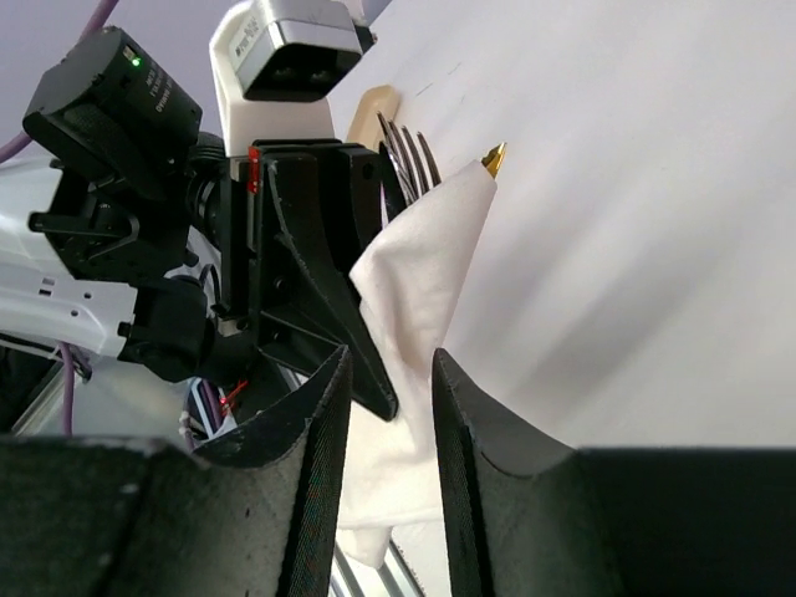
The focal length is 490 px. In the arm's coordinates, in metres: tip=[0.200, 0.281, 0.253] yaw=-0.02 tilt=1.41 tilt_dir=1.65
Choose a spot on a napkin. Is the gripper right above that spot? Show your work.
Napkin: pixel (407, 276)
Spot straight below the gripper: (582, 469)
Offset right in the image ≈ -0.003 m
Offset up in the image ≈ 0.038 m
Image right, in the arm's axes = (cos(yaw), sin(yaw)) = (cos(-0.02), sin(-0.02)) = (1.000, -0.020)
Image up, in the arm's axes = (-sin(yaw), cos(yaw)) = (0.020, 1.000)
Move = offset right × image right + offset up × image up = -0.003 × (1.000, -0.020) + 0.038 × (0.020, 1.000) = (-0.002, 0.038) m
Target = tip + move = (0.200, 0.281) + (-0.002, 0.038) = (0.198, 0.319) m
Length of the move = √((-0.002)² + 0.038²) = 0.038 m
Lined up (within 0.02 m)? 0.038 ≥ 0.02, so no
